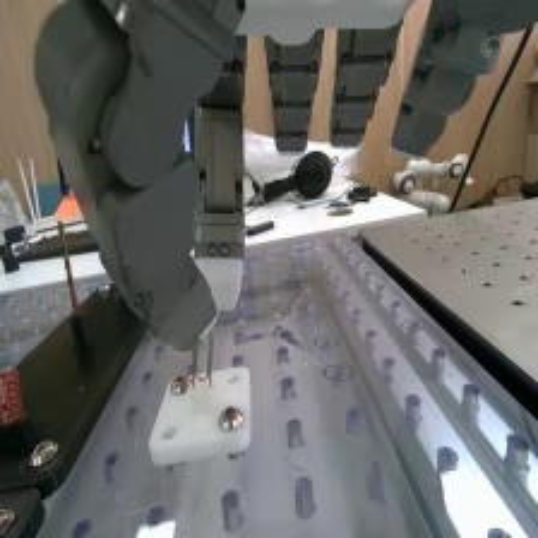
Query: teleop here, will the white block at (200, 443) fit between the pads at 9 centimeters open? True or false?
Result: true
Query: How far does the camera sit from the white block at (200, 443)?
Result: It's about 0.124 meters away.
